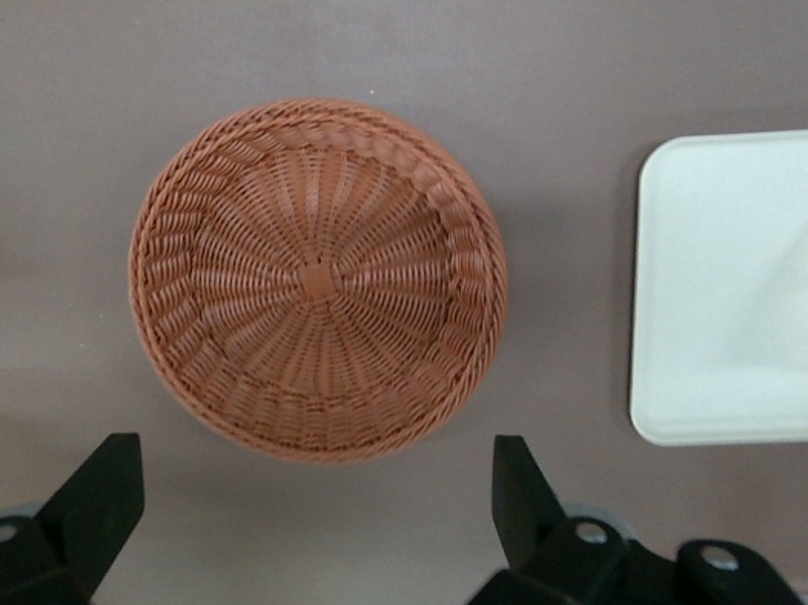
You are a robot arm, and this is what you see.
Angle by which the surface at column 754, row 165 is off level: 0°
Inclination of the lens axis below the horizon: 72°
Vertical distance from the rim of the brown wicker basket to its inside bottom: 0.048 m
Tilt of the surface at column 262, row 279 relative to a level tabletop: 1°
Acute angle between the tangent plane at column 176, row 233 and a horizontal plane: 59°
